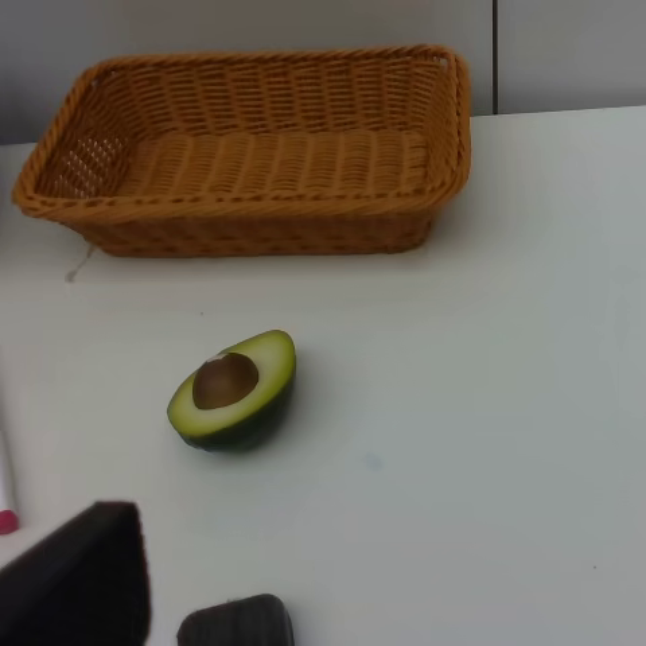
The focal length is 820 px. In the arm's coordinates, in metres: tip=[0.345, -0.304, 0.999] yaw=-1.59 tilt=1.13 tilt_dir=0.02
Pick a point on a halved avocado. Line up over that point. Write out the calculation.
Halved avocado: pixel (236, 390)
Spot straight below the gripper: below the image
Offset right in the image ≈ -0.116 m
Offset up in the image ≈ 0.211 m
Image right, in the arm's axes = (cos(yaw), sin(yaw)) = (cos(-1.59), sin(-1.59)) = (-0.019, -1.000)
Image up, in the arm's axes = (-sin(yaw), cos(yaw)) = (1.000, -0.019)
Move = offset right × image right + offset up × image up = -0.116 × (-0.019, -1.000) + 0.211 × (1.000, -0.019) = (0.213, 0.112) m
Target = tip + move = (0.345, -0.304) + (0.213, 0.112) = (0.558, -0.192) m
Length of the move = √(0.213² + 0.112²) = 0.241 m
Lined up before moving (within 0.02 m)? 0.241 ≥ 0.02, so no
